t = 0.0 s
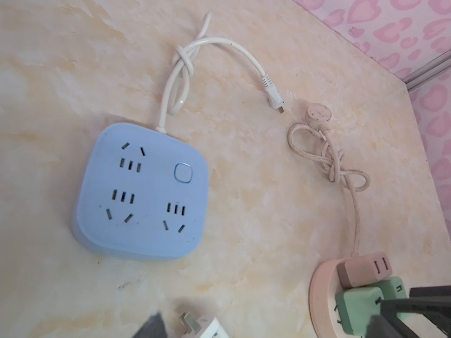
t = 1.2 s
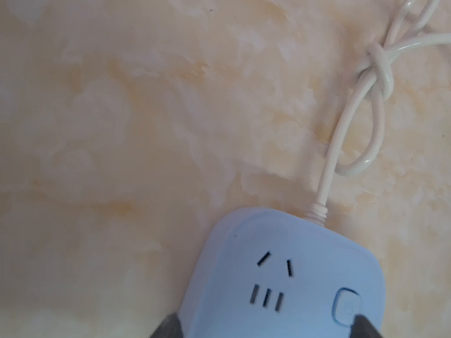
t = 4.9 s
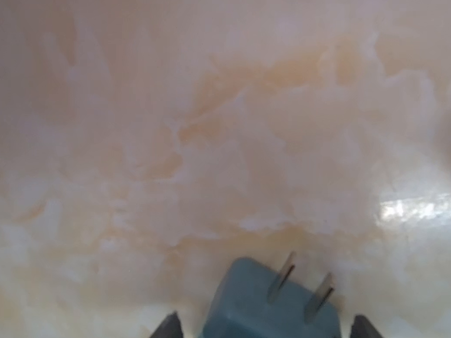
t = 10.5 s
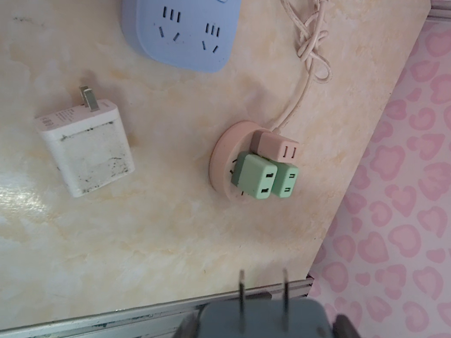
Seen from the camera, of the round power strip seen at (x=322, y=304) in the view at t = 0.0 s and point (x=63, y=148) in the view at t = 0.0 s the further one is the round power strip seen at (x=322, y=304) in the view at t = 0.0 s.
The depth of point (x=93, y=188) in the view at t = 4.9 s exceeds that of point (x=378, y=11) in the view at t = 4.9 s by 38 millimetres.
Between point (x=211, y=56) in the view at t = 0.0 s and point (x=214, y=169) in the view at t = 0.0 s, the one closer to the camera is point (x=214, y=169) in the view at t = 0.0 s.
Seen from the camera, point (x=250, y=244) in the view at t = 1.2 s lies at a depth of 125 millimetres.
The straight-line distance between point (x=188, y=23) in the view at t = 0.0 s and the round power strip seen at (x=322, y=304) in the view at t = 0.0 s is 349 millimetres.
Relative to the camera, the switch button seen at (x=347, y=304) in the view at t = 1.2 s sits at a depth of 135 millimetres.
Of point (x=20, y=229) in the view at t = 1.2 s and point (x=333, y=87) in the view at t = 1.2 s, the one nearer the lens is point (x=20, y=229) in the view at t = 1.2 s.
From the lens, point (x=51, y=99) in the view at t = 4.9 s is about 103 millimetres away.
